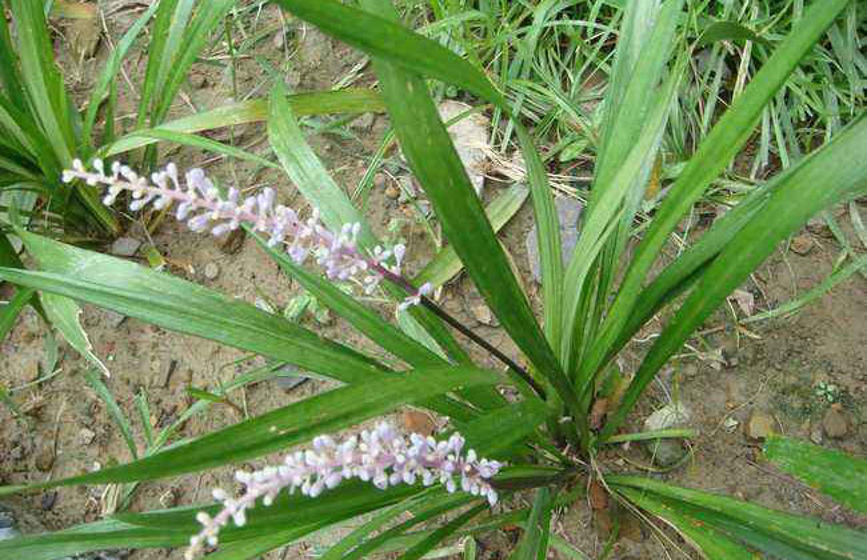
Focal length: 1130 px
If you measured the flower cluster located at (252, 215) with a tape, what would you get along its longest side (cm)? Digits only.
=> 10.5
What depth would a depth sensor at the camera report for the gray stone located at (468, 139) (cm)? Digits only.
=> 53.4
How wide is the stone on soil located at (566, 234), so I know how far to open the claw (cm)? Digits only.
=> 2.0
Please determine how far apart the stone on soil located at (566, 234) and the gray stone located at (468, 139) are. (Unit: cm) Digits only.
=> 6.8
camera to the stone on soil located at (566, 234) distance pls
(Unit: cm) Digits only.
=> 50.6
